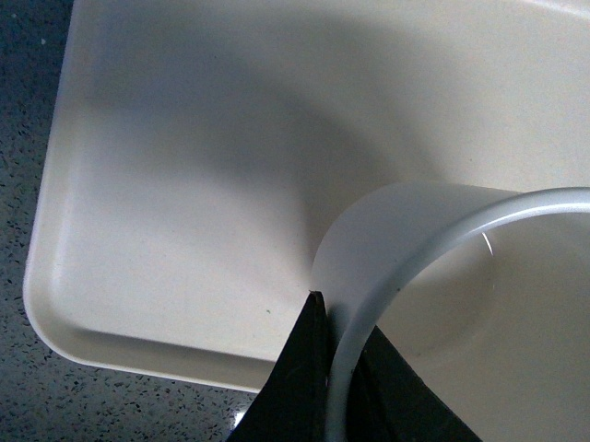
the surface at (415, 377) camera range: 2.7 inches
estimated depth of the surface at (180, 160): 6.3 inches
the surface at (297, 252) distance from lens: 6.5 inches
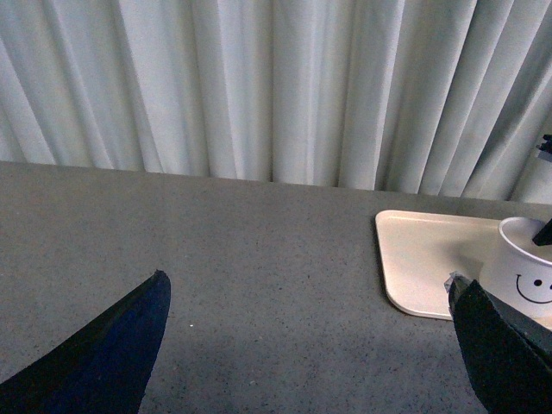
the surface at (188, 366) camera range: 13.2 inches
estimated depth of the surface at (406, 396): 12.5 inches
the surface at (157, 262) distance from lens: 18.7 inches
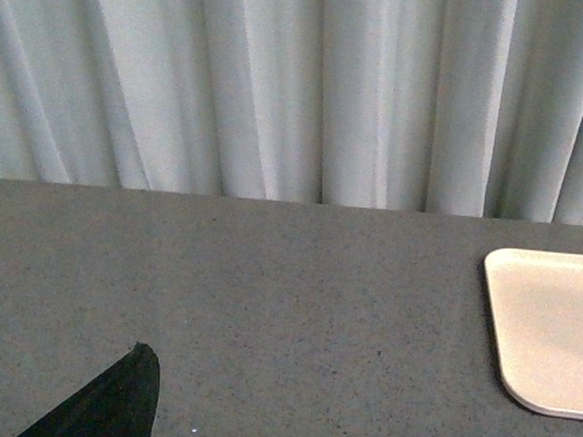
the surface at (126, 358) camera range: 3.7 inches
estimated depth of the surface at (159, 253): 23.7 inches
the surface at (419, 236) distance from lens: 24.8 inches
